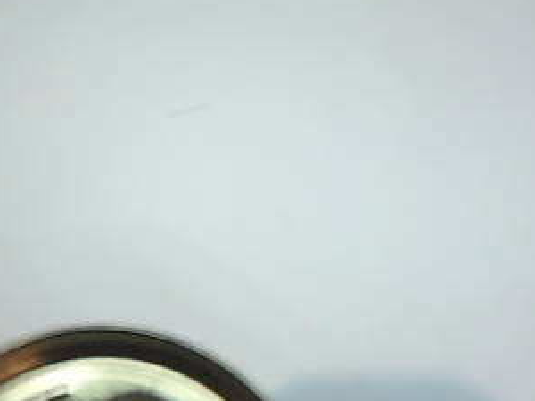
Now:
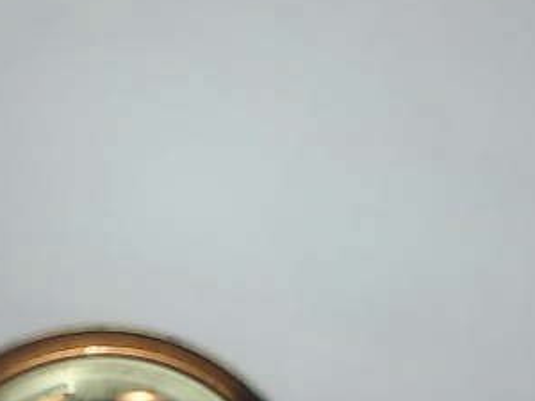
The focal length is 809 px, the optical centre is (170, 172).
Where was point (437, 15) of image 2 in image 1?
[379, 327]
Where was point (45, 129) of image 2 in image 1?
hidden
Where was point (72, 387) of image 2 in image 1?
moved
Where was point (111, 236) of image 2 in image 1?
out of view
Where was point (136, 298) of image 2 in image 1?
out of view
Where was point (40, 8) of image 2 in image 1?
[108, 290]
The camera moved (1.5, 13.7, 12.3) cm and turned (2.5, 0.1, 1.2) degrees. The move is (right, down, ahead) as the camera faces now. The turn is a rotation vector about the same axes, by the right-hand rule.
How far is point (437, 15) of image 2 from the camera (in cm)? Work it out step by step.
Same point in image 1: (379, 327)
Lens distortion: small
Without the rotation = (379, 327) rotated by (-2.5, -0.1, -1.2) degrees = (383, 359)
Shift in y = 359 − 15 = 344 px
Pixels from centre = 359 − 172 = 187 px
Depth = (focal length × move down − pixels from centre × move ahead) / shift = (809 × 13.7 − 187 × 12.3) / 344 = (11083.3 − 2300.1) / 344 = 8783.2 / 344 = 25.5 cm
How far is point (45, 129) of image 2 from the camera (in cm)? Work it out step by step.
Same point in image 1: hidden, so can't triangulate
Depth ≈ 25.8 cm
